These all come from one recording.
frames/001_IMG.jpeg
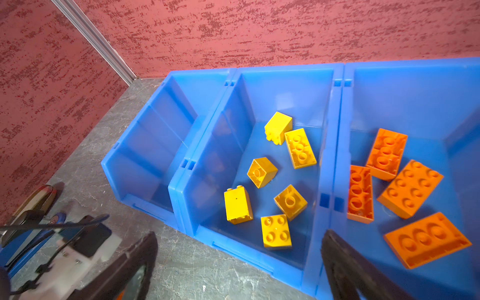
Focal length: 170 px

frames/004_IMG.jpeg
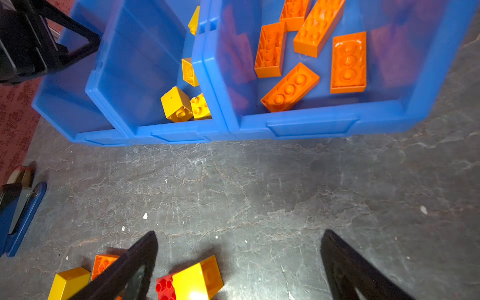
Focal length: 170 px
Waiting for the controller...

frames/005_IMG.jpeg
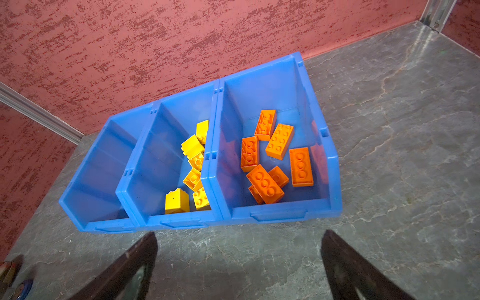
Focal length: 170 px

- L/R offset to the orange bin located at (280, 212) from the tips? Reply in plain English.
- 0.059 m to the right to line up with the orange bin located at (280, 212).
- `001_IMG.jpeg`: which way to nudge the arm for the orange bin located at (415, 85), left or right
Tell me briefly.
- Right, no doubt.
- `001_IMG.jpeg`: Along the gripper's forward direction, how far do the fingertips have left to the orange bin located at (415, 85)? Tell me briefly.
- Around 0.137 m forward.
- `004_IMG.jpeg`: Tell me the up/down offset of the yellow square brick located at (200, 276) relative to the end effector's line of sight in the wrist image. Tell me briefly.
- 0.101 m down in the wrist view.
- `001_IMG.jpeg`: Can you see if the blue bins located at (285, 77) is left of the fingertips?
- No
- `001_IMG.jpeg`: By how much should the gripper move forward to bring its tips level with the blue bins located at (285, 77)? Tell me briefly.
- About 0.198 m, forward only.
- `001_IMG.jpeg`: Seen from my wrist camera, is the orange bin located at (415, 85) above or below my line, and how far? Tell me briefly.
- About 0.058 m up.
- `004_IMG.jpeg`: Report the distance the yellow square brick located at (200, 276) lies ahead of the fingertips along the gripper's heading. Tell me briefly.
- Close to 0.036 m.
